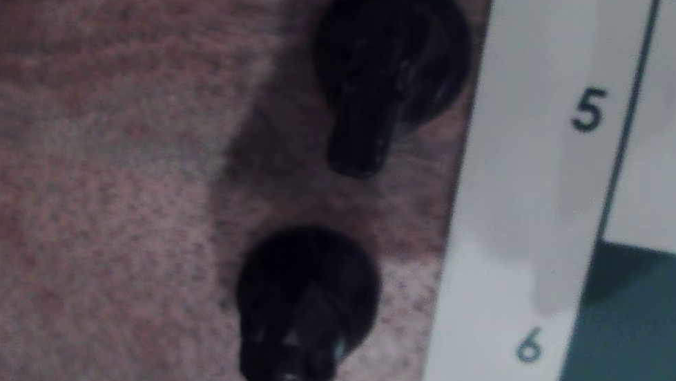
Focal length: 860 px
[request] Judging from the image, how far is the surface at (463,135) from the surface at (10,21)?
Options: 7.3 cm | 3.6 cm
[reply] 7.3 cm
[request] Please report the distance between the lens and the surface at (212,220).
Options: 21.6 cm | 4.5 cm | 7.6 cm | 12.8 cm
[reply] 12.8 cm
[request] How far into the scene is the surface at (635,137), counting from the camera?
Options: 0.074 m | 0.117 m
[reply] 0.117 m
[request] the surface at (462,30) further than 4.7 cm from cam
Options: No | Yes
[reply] Yes
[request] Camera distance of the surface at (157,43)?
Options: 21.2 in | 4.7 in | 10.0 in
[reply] 4.7 in
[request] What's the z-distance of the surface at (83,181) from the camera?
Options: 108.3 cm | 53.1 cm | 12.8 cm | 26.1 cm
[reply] 12.8 cm
